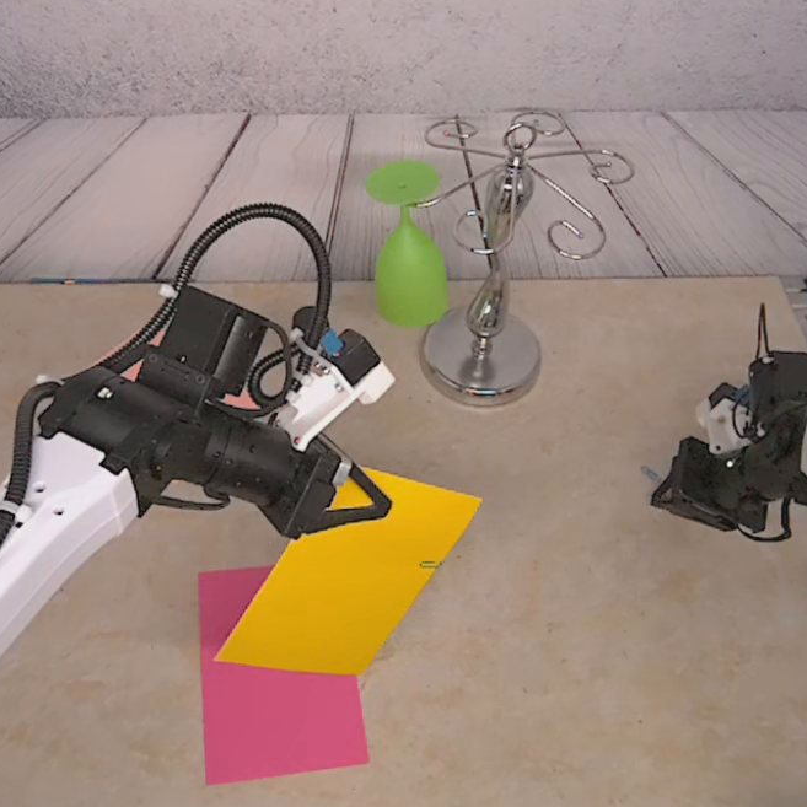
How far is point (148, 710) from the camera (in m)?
0.876
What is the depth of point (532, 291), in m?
1.245
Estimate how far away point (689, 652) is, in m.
0.910
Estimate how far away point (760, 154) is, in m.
1.130
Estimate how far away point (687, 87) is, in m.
1.054
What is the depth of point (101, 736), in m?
0.863
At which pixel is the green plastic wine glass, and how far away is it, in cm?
(410, 291), 101.6 cm
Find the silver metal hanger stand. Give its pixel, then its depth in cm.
(533, 150), 92.5 cm
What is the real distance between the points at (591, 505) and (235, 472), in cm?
53.2
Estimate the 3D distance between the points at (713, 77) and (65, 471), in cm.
86.9
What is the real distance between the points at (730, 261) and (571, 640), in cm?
60.6
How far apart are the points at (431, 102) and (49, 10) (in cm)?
43.0
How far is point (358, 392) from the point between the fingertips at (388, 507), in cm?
10.7
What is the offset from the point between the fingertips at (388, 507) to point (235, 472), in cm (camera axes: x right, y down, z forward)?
-10.9, -3.9, -8.6
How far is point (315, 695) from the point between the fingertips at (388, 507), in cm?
27.7
